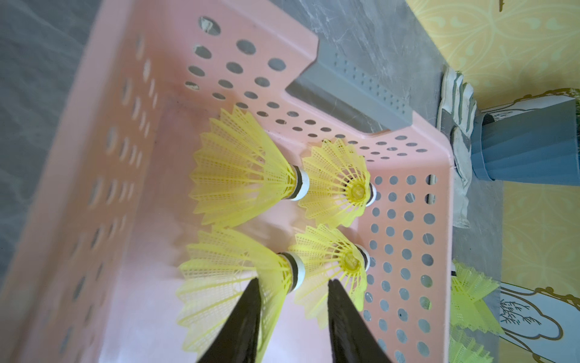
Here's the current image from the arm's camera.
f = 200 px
1. In the real world, how wide is the neon yellow plastic shuttlecock at pixel 341,193?
(A) 20.6 centimeters
(B) 9.5 centimeters
(C) 6.4 centimeters
(D) 14.0 centimeters
C
2. How far off is the neon yellow plastic shuttlecock at pixel 341,193 from whoever took this picture?
(A) 2.8 centimeters
(B) 17.2 centimeters
(C) 5.1 centimeters
(D) 9.4 centimeters
B
3. Estimate how far from the lens the pink perforated plastic storage box is.
(A) 3.6 centimeters
(B) 7.7 centimeters
(C) 2.5 centimeters
(D) 5.3 centimeters
B
